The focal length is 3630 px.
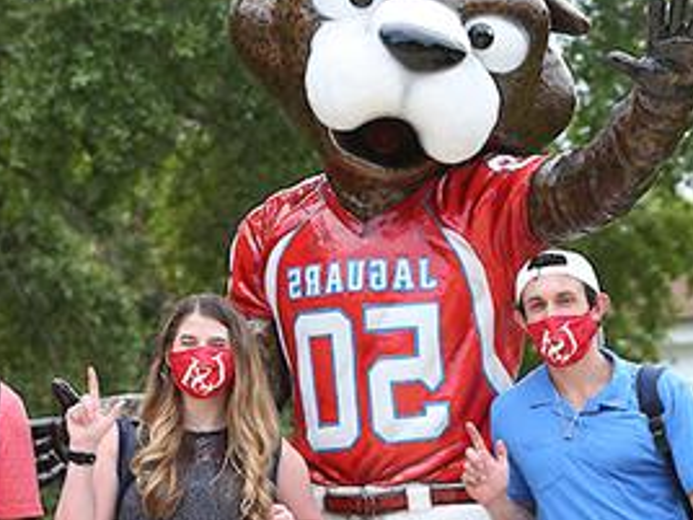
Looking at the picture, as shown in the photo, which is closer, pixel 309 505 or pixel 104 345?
pixel 309 505

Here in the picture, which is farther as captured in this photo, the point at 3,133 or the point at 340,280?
the point at 3,133

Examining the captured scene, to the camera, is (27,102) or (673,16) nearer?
(673,16)

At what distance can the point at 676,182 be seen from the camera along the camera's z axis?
19.2 meters

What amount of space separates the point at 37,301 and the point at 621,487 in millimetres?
11644

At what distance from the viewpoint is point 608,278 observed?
21.3 m

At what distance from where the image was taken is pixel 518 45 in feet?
28.2

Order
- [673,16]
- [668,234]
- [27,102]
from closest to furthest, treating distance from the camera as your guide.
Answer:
[673,16], [27,102], [668,234]

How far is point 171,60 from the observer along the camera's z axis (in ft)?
57.3

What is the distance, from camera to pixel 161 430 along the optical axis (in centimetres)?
817

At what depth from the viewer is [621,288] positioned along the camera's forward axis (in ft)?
70.4

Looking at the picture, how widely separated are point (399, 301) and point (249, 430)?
1.80ft

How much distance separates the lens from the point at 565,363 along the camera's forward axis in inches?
322

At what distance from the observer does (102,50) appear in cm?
1711

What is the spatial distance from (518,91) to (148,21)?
852cm

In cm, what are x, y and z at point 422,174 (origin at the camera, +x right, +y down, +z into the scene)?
(18, -20, 862)

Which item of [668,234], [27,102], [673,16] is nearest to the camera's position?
[673,16]

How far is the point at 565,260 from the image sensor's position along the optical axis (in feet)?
27.1

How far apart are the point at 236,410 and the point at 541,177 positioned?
932 millimetres

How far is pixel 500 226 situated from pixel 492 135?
0.24 metres

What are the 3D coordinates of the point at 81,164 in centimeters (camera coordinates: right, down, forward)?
(-141, -51, 1925)

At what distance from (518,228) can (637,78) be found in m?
0.62

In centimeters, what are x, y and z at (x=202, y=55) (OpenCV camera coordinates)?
(-69, -98, 1742)
